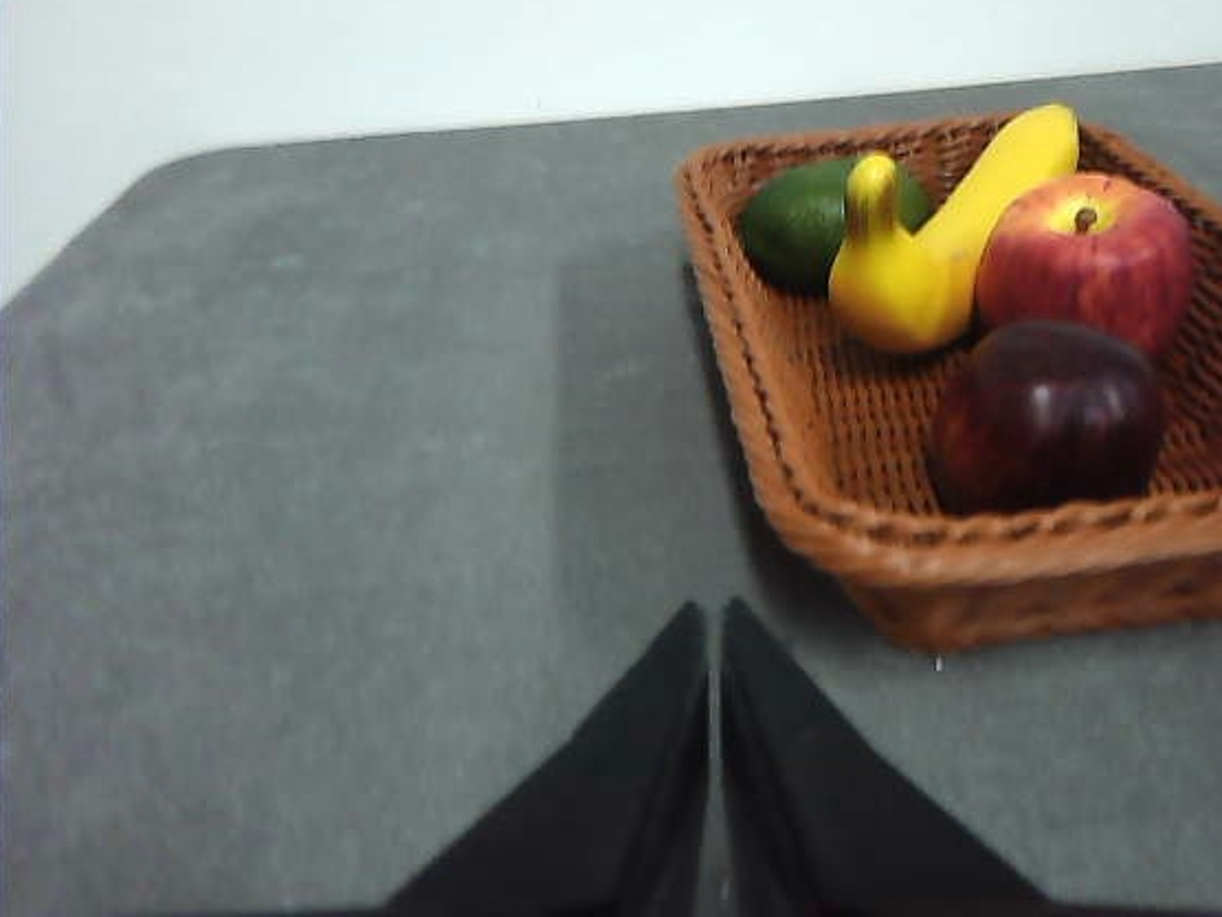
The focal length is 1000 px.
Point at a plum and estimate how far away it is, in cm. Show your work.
Position in the image: (1047, 412)
Endpoints: (925, 429), (1160, 398)
Size in the image = √((1160 - 925)² + (429 - 398)²) = 237 px
True size ≈ 6.7 cm
Distance = focal length × true size / size in the image = 1000 × 6.7 / 237 = 28.3 cm
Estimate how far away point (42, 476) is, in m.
0.368
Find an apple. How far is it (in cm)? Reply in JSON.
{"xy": [1086, 258], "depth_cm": 32.2}
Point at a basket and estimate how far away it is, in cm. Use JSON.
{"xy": [842, 522], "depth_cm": 22.7}
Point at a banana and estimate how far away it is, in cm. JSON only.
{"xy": [946, 236], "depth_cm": 37.2}
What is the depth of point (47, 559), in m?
0.329
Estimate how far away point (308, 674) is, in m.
0.281
